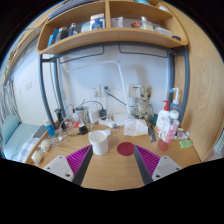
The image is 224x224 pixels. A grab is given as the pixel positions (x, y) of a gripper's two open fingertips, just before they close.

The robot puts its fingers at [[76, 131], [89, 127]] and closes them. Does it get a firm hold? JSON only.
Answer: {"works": true}

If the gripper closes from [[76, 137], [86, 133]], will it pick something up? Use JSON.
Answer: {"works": false, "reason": "misses"}

